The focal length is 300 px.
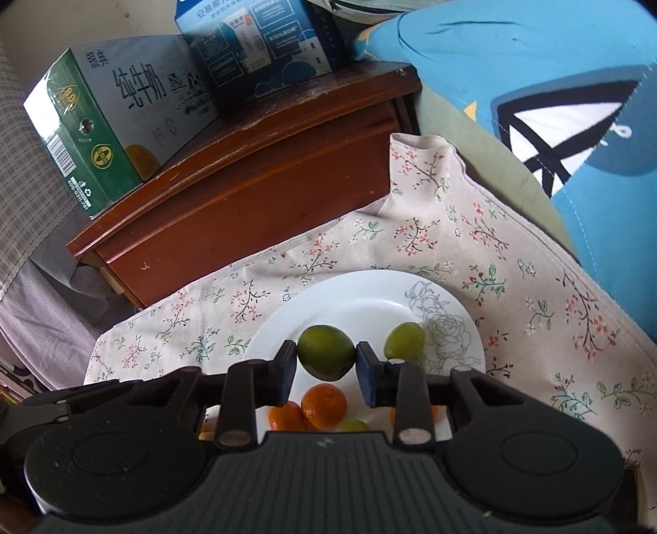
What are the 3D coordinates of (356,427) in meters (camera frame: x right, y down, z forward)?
(0.021, 0.100, 0.183)

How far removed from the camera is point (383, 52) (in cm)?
30.2

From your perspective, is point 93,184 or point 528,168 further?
point 93,184

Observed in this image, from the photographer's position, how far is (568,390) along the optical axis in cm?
14.9

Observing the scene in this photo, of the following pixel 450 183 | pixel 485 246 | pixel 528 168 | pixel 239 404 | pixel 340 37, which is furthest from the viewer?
pixel 340 37

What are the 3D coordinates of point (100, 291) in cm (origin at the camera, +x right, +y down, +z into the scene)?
(-47.3, 3.1, 52.2)

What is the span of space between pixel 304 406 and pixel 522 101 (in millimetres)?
239

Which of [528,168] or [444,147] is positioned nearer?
[528,168]

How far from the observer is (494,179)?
7.82 inches

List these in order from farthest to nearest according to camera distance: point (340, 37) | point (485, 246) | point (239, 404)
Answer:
point (340, 37) → point (485, 246) → point (239, 404)

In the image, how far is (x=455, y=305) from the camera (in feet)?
0.759

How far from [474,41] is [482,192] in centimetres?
10.9

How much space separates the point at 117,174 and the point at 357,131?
0.275 meters

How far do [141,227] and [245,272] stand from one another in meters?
0.151

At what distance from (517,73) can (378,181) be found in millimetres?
237

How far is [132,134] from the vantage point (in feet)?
0.902

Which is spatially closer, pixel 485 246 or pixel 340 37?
pixel 485 246

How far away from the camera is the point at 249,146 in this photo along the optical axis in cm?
28.3

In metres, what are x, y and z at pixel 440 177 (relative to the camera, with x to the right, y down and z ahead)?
(0.118, -0.100, 0.283)

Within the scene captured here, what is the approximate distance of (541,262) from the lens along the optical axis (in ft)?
0.527

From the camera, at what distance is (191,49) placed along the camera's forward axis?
410 millimetres

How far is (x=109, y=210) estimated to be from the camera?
29.7cm

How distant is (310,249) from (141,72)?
1.129 feet
